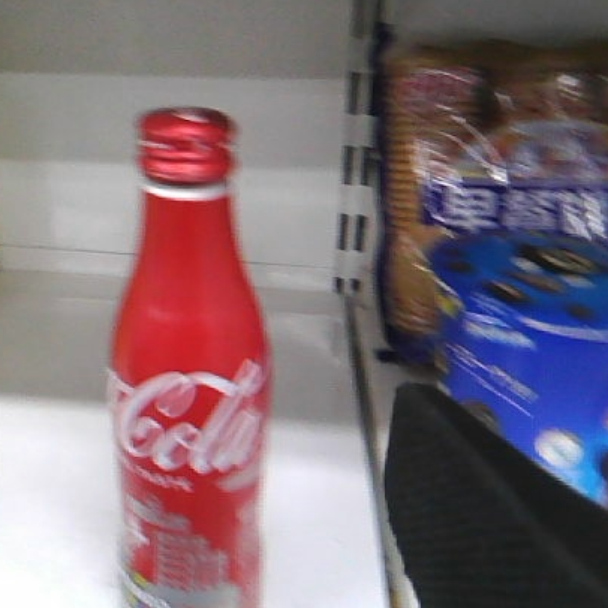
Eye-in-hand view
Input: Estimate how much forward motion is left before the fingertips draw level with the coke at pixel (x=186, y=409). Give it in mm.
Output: 87 mm
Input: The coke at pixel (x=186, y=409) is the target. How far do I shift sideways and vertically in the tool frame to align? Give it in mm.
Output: 1 mm to the left / 54 mm down
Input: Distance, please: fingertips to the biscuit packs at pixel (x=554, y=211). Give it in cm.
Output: 35.3 cm
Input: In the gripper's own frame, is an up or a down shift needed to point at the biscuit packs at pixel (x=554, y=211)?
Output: down
